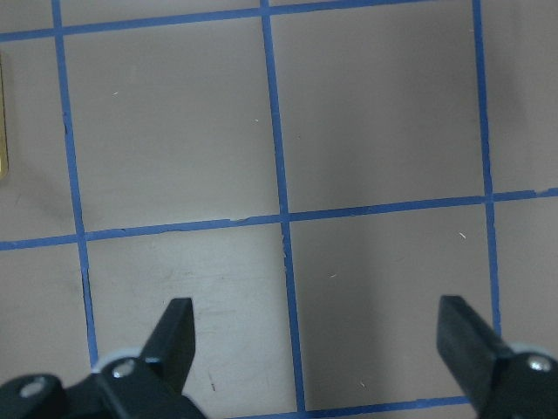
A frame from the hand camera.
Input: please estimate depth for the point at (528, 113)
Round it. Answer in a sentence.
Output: That's 47 cm.
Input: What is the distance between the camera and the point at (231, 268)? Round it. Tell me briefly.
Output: Close to 48 cm.
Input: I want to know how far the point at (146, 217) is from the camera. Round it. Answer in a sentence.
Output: It's roughly 48 cm from the lens.
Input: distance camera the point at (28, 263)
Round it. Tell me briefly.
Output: Around 48 cm.
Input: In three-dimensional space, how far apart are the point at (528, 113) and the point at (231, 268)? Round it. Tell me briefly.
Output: 39 cm
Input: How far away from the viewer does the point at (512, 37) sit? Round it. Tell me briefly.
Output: Estimated at 47 cm.
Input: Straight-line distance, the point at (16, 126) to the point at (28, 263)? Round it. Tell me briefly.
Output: About 16 cm, straight-line.
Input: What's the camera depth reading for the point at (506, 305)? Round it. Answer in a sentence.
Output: I'd estimate 48 cm.
